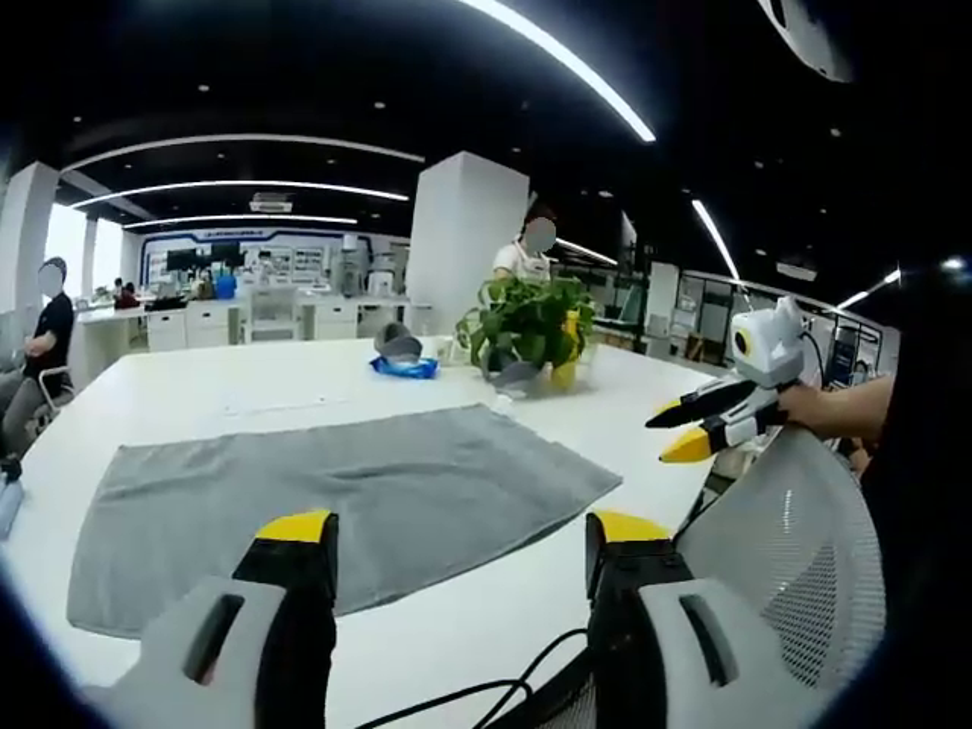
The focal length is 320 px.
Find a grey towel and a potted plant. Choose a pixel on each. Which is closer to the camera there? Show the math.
Grey towel: pixel (436, 492), depth: about 36.1 cm
Potted plant: pixel (518, 322), depth: about 80.7 cm
Comparison: 36.1 < 80.7
Closer to the camera: grey towel
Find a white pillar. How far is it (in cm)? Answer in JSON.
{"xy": [471, 201], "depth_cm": 337.6}
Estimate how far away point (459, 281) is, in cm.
352.7
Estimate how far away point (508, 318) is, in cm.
81.2
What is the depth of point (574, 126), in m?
2.468
